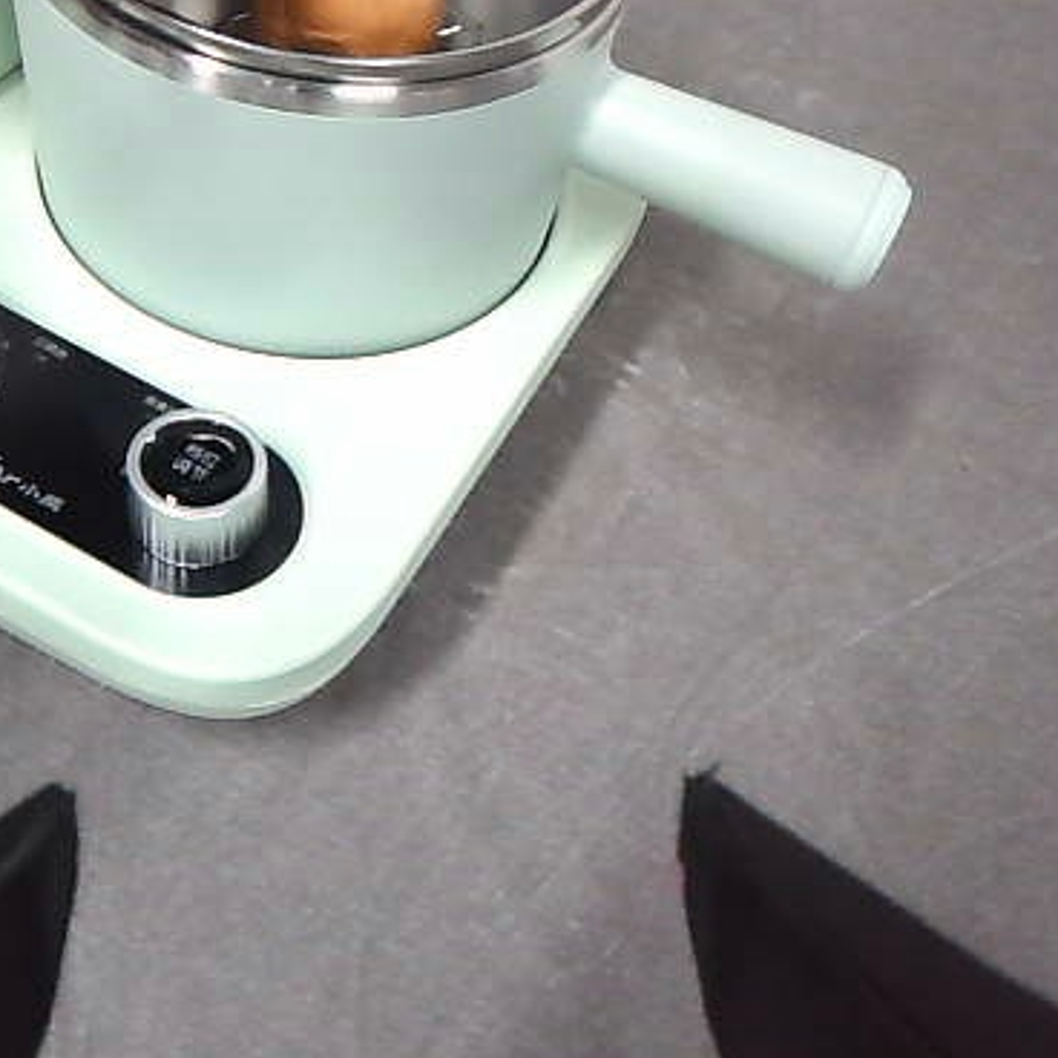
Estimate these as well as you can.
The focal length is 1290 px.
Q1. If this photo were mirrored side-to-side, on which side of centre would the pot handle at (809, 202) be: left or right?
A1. left

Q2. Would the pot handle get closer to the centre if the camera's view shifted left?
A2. no

